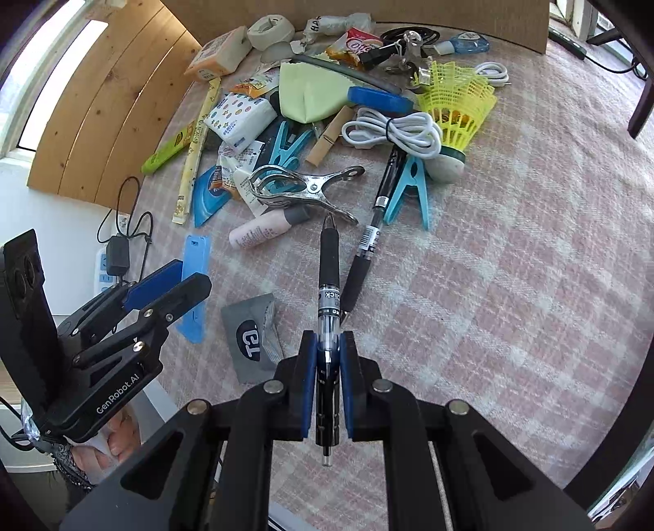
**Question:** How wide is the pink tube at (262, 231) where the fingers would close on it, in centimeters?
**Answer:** approximately 2.2 centimeters

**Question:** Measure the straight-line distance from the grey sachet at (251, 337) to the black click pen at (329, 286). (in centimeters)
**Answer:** approximately 12.1 centimeters

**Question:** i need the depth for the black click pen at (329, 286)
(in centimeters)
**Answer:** approximately 12.2 centimeters

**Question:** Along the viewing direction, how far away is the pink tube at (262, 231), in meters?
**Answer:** approximately 0.204 meters

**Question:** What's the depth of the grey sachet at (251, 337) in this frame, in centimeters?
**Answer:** approximately 20.9 centimeters

